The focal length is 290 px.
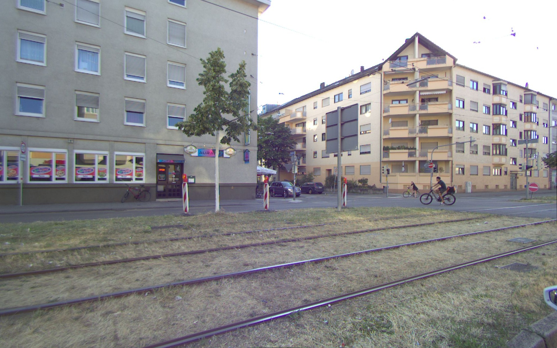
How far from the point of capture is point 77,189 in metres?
16.5

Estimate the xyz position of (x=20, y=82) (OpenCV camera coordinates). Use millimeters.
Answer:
(-13811, -4780, 15169)

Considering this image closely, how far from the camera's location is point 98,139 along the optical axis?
17.0 m

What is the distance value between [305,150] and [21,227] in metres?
46.4

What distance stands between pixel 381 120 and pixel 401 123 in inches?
121

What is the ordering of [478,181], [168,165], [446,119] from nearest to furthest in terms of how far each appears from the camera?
1. [168,165]
2. [446,119]
3. [478,181]

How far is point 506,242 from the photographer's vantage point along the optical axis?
6476 mm

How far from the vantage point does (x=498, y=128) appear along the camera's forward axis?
41.1 m

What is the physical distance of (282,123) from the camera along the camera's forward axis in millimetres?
50010

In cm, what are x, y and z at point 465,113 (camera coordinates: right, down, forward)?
(2460, -798, 3796)

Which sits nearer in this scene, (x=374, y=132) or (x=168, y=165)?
(x=168, y=165)

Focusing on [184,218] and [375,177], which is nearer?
[184,218]

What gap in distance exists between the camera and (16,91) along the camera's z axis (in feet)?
49.6

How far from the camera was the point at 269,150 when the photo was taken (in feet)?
153

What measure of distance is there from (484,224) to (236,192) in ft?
52.6

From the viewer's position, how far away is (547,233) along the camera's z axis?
7.60 metres

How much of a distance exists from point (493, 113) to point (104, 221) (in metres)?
49.2

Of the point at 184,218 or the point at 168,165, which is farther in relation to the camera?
the point at 168,165

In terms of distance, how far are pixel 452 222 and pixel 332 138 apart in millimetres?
5621

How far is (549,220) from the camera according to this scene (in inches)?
389

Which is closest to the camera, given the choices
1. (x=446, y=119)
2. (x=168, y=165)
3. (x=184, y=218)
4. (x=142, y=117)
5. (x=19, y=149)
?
(x=184, y=218)

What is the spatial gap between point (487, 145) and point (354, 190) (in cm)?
2158

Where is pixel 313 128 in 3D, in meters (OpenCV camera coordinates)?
(5.76, -8.00, 49.85)
